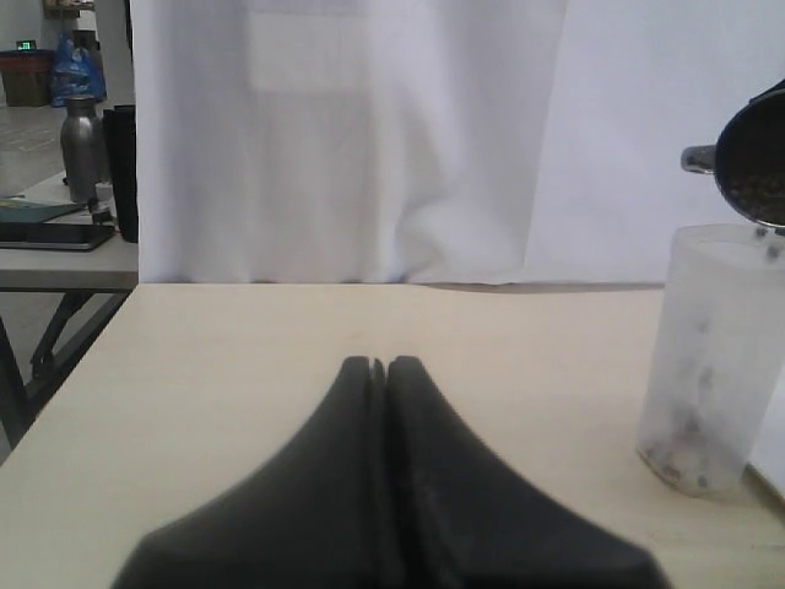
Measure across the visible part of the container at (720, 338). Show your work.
Real span ≈ 17.3 cm
Opposite edges: (692, 493), (742, 225)
Span in pixels = √((742 − 692)² + (493 − 225)²) = 273 px
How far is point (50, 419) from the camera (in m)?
0.444
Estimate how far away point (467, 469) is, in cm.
7.6
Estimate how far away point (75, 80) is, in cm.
323.1
